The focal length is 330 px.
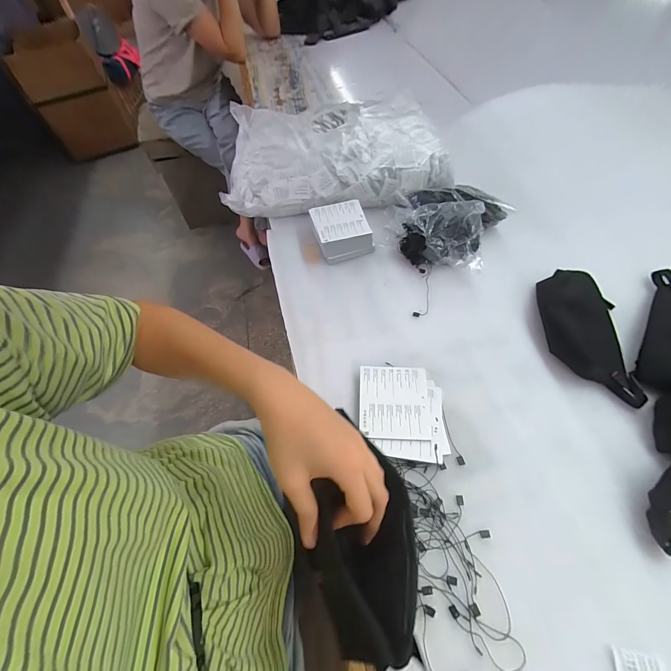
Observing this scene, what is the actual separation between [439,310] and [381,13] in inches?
53.86

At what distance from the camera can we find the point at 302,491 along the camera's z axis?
0.248 meters

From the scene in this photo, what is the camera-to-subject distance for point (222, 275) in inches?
68.49

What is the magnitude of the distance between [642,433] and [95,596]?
1.844 feet

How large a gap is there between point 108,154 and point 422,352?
8.500 feet

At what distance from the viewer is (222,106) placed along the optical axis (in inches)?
50.62

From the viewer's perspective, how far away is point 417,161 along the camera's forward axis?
0.612 m

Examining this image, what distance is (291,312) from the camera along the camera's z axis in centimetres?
55.0

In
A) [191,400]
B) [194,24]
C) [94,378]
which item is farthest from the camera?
[191,400]

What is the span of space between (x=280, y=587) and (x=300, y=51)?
1576 mm

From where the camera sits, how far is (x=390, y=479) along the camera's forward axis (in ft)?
0.971

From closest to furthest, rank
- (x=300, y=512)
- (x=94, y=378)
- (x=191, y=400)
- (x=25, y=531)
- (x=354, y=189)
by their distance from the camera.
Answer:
(x=25, y=531)
(x=300, y=512)
(x=94, y=378)
(x=354, y=189)
(x=191, y=400)

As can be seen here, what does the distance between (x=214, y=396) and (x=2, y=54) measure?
2248mm

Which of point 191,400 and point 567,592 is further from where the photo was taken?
point 191,400

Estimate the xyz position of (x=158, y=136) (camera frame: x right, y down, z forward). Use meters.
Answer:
(-0.765, -0.861, 1.431)

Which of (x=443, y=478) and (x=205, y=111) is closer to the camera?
(x=443, y=478)

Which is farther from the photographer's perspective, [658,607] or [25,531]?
[658,607]

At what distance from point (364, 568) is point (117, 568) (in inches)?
8.26

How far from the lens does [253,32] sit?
1.234 m

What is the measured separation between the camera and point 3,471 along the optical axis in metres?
0.177

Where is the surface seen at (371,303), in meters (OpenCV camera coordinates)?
(0.058, -0.052, 0.539)

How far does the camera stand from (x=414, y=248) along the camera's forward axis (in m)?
0.558

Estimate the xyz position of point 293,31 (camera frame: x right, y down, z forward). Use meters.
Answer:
(-0.164, -1.176, 1.279)
